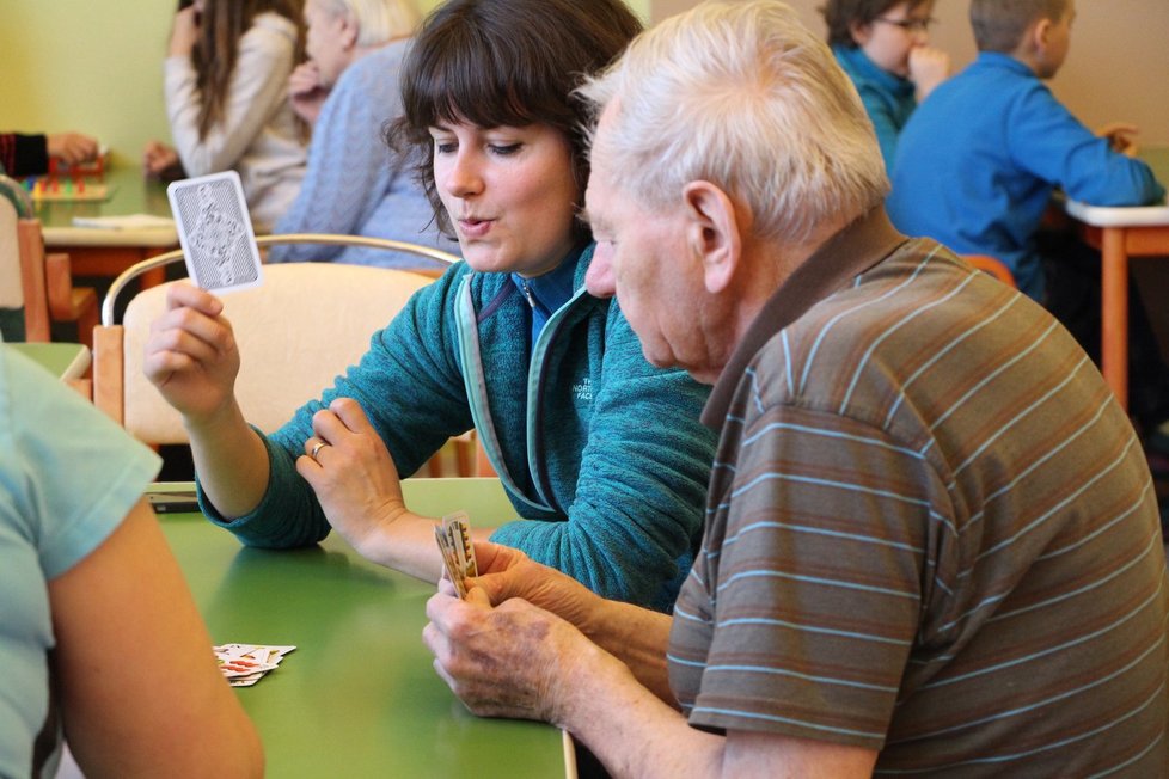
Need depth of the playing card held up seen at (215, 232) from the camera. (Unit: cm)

approximately 184.6 cm

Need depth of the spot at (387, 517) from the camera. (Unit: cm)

approximately 182.2 cm

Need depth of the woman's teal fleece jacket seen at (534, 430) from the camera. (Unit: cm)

approximately 189.8 cm

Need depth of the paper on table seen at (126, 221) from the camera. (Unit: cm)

approximately 374.9 cm

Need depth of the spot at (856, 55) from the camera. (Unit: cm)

approximately 430.3 cm

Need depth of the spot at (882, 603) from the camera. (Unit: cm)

approximately 134.8 cm

